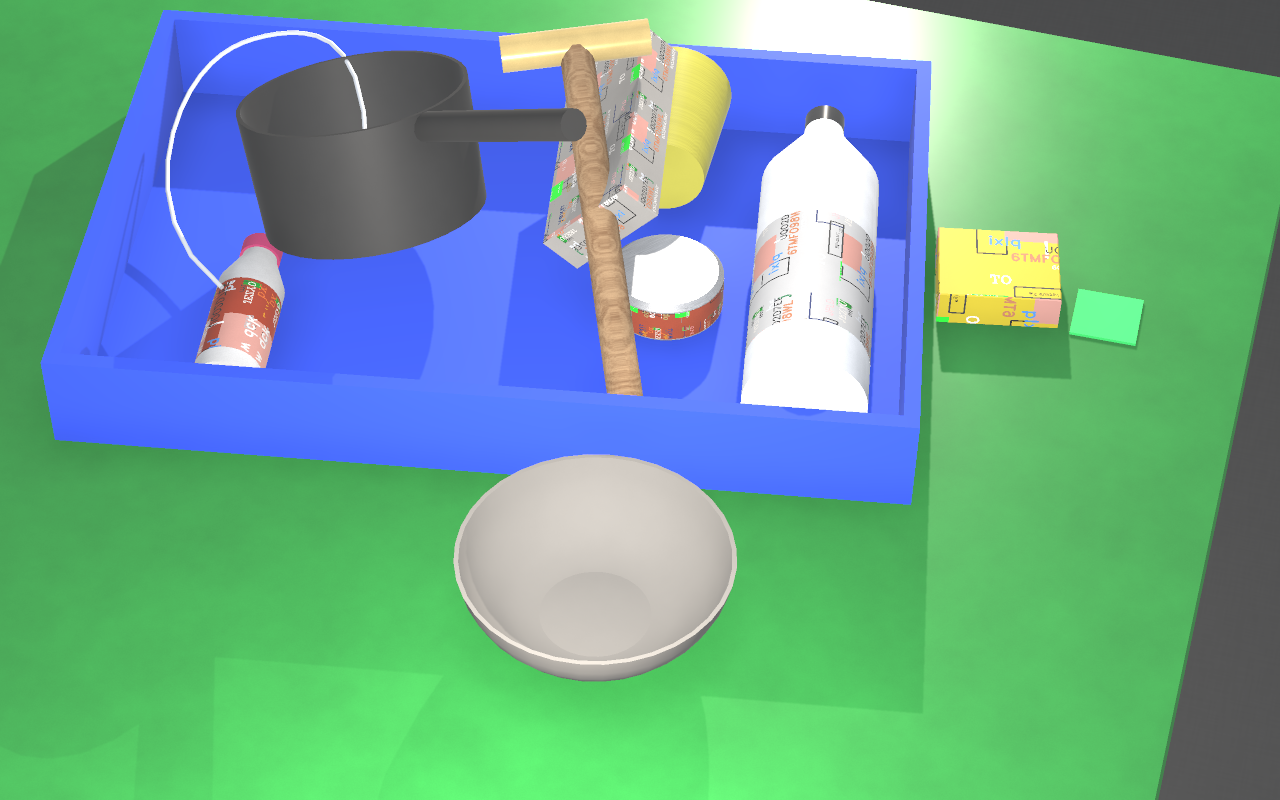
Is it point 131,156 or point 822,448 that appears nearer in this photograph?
point 822,448

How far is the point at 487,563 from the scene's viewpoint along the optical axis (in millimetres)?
1894

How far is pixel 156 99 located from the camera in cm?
219.1

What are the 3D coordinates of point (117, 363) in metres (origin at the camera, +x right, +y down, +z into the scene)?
(-0.357, -0.025, 1.958)

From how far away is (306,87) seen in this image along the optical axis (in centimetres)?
214.1

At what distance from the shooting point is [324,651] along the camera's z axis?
73.84 inches

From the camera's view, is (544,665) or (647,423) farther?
(647,423)

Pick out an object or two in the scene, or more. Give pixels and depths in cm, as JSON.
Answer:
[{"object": "box", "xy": [997, 277], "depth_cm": 210.1}, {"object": "bottle", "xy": [245, 308], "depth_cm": 203.3}]

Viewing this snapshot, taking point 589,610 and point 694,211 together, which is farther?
point 694,211

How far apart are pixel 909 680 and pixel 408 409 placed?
0.388m

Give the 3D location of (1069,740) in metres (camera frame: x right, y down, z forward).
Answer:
(0.275, 0.218, 1.831)

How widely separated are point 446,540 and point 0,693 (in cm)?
31.2

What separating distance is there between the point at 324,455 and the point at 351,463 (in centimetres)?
2.0

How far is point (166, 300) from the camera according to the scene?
6.919ft

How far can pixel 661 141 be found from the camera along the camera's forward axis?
6.869 ft

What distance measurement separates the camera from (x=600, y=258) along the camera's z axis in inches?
80.06

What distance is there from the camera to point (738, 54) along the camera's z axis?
2.209 meters

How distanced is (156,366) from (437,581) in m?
0.245
